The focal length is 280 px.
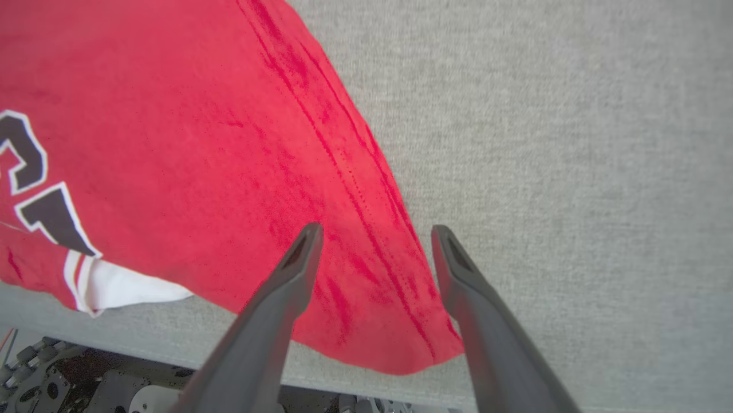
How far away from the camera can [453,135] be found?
0.131 meters

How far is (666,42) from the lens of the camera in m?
0.120

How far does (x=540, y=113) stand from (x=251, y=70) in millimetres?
141

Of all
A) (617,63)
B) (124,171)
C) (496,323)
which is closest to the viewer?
(496,323)

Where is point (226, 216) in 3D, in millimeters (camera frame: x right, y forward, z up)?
(-71, 146, -6)

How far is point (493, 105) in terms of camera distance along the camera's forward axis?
129 mm

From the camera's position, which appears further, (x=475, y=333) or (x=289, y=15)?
(x=289, y=15)

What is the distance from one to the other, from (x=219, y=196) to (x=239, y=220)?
17 millimetres

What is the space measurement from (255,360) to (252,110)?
120mm

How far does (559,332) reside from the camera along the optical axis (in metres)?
0.130

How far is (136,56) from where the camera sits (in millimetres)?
149

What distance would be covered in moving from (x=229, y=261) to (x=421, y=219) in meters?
0.101

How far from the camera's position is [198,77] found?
0.476ft

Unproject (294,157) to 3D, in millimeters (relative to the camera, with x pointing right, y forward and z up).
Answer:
(-35, 141, 24)

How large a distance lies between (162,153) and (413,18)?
0.146 m

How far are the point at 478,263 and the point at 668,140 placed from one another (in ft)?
0.334

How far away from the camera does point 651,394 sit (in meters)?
0.125

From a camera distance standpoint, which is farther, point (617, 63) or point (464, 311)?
point (617, 63)

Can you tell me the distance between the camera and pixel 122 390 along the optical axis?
1.327ft

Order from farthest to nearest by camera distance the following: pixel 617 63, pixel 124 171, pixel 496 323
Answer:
pixel 124 171 > pixel 617 63 > pixel 496 323

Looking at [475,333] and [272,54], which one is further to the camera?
[272,54]

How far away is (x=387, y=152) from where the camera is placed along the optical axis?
0.135 meters

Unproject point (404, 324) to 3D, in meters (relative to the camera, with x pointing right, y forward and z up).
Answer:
(0.020, 0.139, -0.059)
